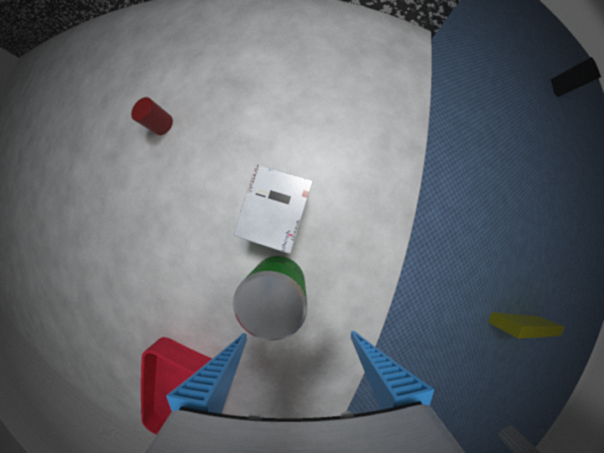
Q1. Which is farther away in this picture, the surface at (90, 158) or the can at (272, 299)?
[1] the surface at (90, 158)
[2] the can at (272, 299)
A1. [1] the surface at (90, 158)

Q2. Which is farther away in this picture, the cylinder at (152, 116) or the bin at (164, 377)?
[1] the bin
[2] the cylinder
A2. [1] the bin

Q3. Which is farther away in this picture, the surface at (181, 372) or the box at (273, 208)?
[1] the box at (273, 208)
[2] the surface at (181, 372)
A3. [2] the surface at (181, 372)

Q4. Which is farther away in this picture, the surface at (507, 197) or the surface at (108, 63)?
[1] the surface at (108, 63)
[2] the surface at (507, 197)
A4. [2] the surface at (507, 197)

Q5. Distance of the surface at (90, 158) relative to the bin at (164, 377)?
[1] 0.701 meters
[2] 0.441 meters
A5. [2] 0.441 meters

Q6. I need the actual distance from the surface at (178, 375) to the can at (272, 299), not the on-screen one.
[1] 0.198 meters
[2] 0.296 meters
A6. [2] 0.296 meters

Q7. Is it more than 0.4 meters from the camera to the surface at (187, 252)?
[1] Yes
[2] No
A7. [2] No

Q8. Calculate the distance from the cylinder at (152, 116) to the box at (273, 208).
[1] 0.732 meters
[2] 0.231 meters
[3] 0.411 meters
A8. [2] 0.231 meters

